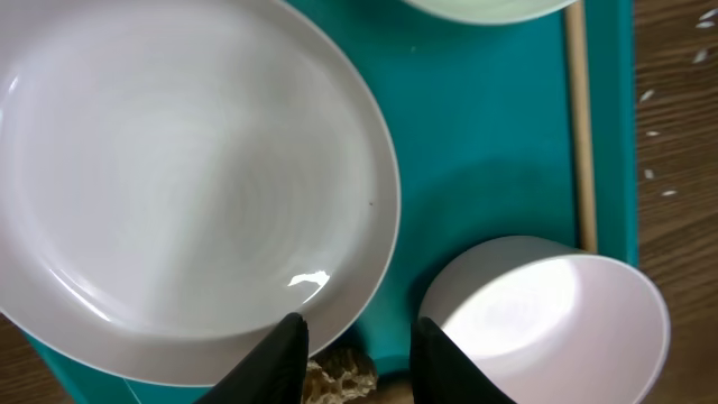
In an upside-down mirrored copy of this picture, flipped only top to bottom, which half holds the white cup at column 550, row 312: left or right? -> Right
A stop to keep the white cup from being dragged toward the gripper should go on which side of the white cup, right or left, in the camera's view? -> Left
